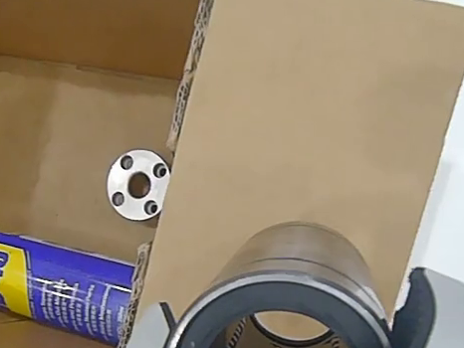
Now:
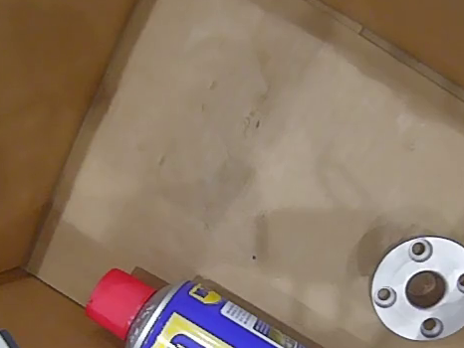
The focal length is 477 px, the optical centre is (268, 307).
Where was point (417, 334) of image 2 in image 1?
[144, 214]
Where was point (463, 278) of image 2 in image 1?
[155, 169]
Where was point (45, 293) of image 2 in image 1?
out of view
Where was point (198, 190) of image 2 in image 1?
[15, 187]
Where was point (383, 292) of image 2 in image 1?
[116, 197]
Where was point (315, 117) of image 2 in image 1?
[65, 120]
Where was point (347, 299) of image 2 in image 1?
[114, 221]
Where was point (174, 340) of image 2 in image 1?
out of view
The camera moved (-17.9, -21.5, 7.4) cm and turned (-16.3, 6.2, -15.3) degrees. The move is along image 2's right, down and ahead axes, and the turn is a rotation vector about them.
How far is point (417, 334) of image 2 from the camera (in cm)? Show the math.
Same point in image 1: (144, 214)
Lens distortion: small
With the camera's turn undone = (144, 214) rotated by (16.3, -6.2, 15.3) degrees = (123, 12)
Parallax in y = 12 - 334 = -322 px
Pixels from centre = 12 - 307 = -295 px
Depth = (focal length * move down - pixels from centre * move ahead) / parallax = (477 * (-21.5) - (-295) * 7.4) / (-322) = (-10255.5 - (-2183)) / (-322) = -8072.5 / (-322) = 25.1 cm
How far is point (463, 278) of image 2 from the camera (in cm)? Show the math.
Same point in image 1: (155, 169)
Lens distortion: small
With the camera's turn undone = (155, 169) rotated by (16.3, -6.2, 15.3) degrees = (146, -41)
Parallax in y = -41 - 278 = -319 px
Pixels from centre = -41 - 307 = -348 px
Depth = (focal length * move down - pixels from centre * move ahead) / parallax = (477 * (-21.5) - (-348) * 7.4) / (-319) = (-10255.5 - (-2575.2)) / (-319) = -7680.3 / (-319) = 24.1 cm
